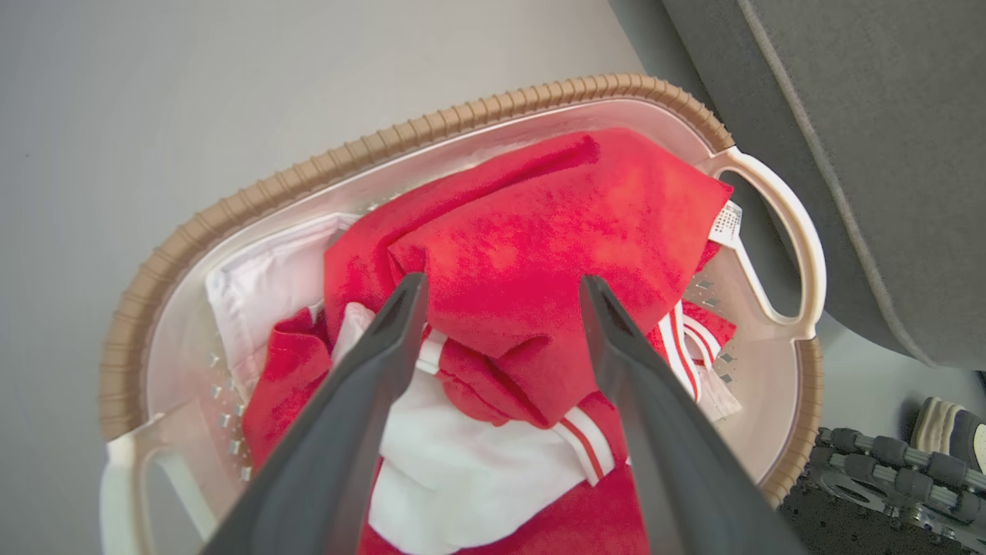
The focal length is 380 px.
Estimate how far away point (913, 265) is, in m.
0.263
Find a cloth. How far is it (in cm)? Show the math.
Location: (583, 205)
Opposite edges: (443, 384), (582, 132)
Size in pixels = √((582 - 443)² + (384 - 132)²) = 288 px
True size ≈ 12.3 cm
Depth = focal length · true size / size in pixels = 380 · 12.3 / 288 = 16.2 cm
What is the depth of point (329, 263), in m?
0.168
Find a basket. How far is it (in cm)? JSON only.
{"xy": [169, 398], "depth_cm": 12.4}
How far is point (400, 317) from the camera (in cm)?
9.0
